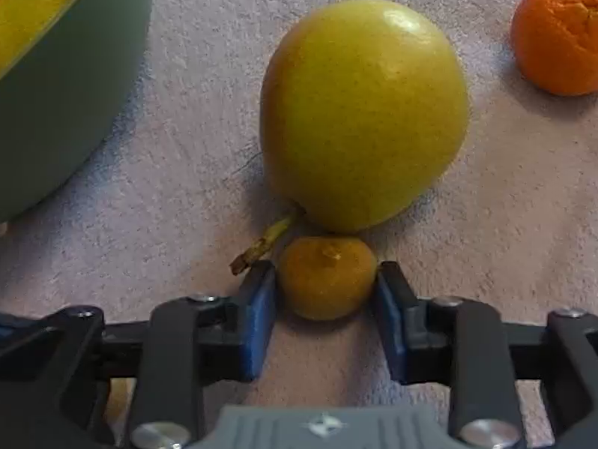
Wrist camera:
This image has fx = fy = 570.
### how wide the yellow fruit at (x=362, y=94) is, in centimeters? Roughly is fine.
The yellow fruit at (x=362, y=94) is approximately 6 centimeters in width.

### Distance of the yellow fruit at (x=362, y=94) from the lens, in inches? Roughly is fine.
The yellow fruit at (x=362, y=94) sits 6 inches from the camera.

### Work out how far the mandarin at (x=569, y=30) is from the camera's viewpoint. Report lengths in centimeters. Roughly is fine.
In camera coordinates, the mandarin at (x=569, y=30) has a depth of 18 centimeters.

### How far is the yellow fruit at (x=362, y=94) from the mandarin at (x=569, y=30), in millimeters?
The yellow fruit at (x=362, y=94) and the mandarin at (x=569, y=30) sit about 86 millimeters from each other.

